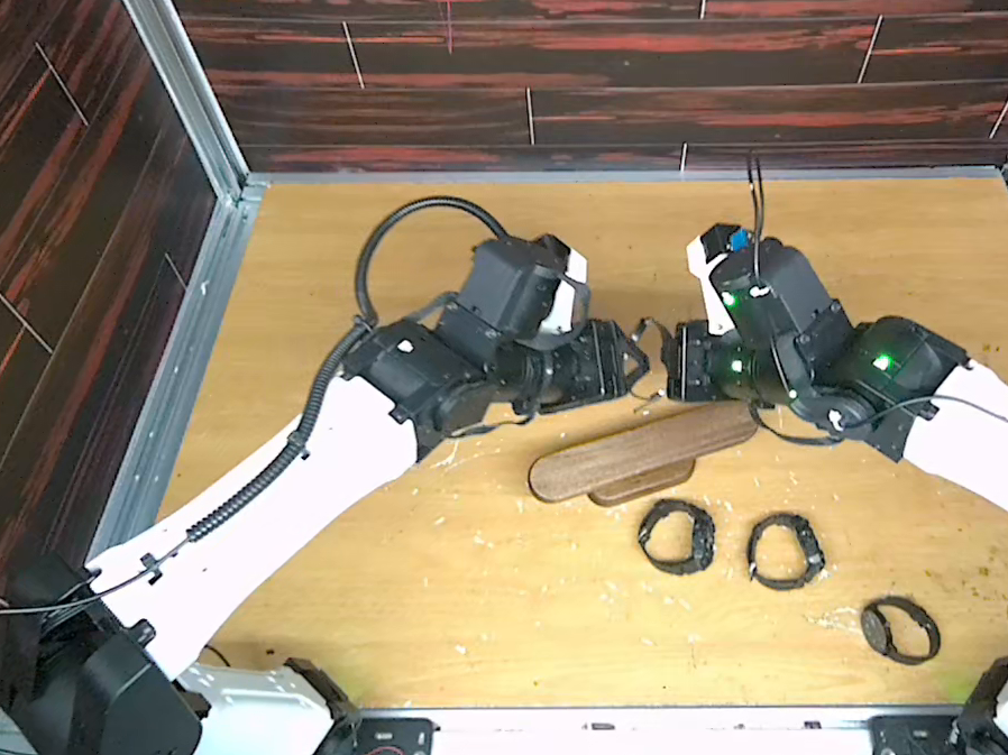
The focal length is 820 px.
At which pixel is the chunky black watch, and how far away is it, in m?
(703, 549), 0.840 m
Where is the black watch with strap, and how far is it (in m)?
(816, 560), 0.838 m
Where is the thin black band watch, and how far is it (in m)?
(877, 631), 0.808 m
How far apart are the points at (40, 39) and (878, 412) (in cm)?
86.9
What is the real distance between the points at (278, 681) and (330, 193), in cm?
74.8
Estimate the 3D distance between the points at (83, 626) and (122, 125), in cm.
69.6
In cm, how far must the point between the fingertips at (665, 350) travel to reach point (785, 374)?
21.4
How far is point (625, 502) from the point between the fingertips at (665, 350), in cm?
22.8
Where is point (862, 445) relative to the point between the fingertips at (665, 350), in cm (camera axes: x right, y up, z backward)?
10.2, -3.2, 24.7
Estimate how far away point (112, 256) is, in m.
0.96
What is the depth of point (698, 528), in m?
0.85
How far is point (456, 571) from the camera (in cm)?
87.6
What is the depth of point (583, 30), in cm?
104.7
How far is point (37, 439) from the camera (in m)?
0.84
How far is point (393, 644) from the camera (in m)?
0.83
